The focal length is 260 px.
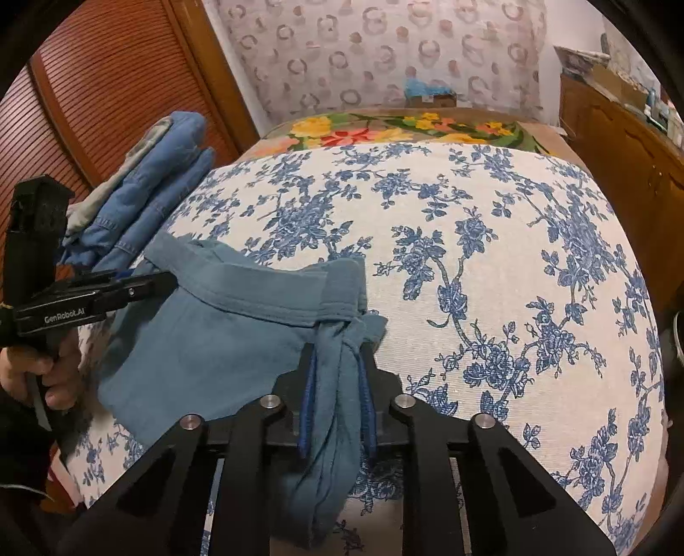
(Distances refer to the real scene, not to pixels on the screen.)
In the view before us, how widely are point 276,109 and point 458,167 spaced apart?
215.8cm

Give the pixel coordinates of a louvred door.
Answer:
[107, 86]

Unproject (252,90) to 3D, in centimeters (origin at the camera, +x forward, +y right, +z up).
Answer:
(166.9, -67.7, 159.0)

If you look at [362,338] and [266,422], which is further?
[362,338]

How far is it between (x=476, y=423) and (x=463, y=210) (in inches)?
6.03

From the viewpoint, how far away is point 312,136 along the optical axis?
1.030 m

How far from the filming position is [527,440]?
7.8cm

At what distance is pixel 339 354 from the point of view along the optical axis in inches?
4.40

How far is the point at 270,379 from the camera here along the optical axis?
120 mm

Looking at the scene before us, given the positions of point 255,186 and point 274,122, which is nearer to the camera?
point 255,186

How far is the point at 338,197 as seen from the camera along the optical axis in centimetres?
21.7

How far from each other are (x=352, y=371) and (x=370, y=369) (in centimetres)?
1.6

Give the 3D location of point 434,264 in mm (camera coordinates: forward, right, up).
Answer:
(151, 60, 12)

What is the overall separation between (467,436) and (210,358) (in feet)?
0.432

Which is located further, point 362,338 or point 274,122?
point 274,122

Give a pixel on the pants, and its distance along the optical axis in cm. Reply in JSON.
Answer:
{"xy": [222, 334], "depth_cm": 14.2}

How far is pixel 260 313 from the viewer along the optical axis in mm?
140

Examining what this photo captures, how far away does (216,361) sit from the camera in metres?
0.132

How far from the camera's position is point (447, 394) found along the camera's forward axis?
0.105m
